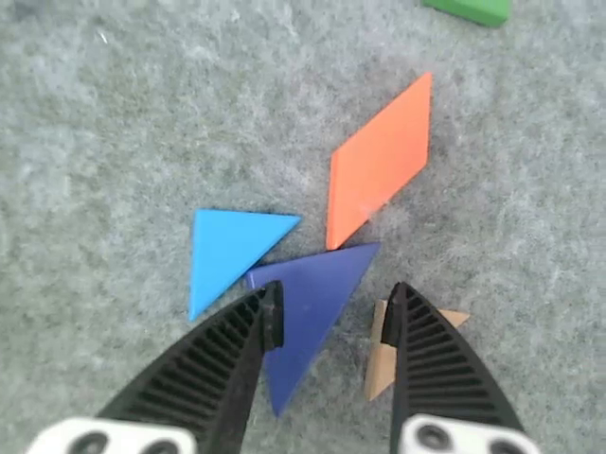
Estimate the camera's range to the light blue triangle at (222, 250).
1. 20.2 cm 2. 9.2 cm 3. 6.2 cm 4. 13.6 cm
4.
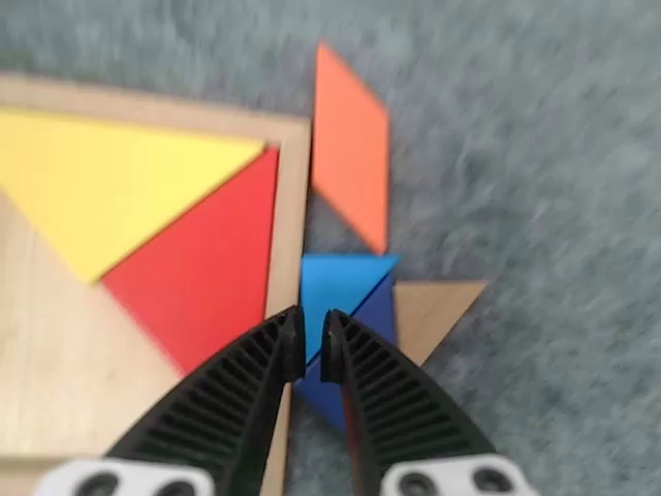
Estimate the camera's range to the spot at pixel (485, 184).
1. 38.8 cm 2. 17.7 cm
2.
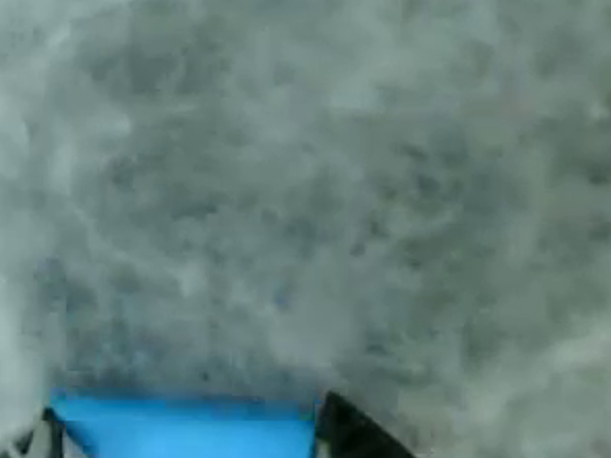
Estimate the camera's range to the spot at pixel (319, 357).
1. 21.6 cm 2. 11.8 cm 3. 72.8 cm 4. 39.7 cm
2.
